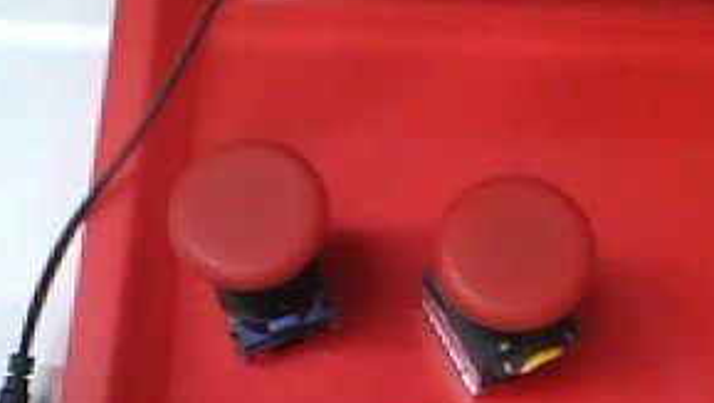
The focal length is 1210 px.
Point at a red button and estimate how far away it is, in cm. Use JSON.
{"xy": [517, 246], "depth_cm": 28.3}
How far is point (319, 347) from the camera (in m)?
0.350
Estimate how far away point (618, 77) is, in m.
0.380
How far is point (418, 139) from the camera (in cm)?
37.4
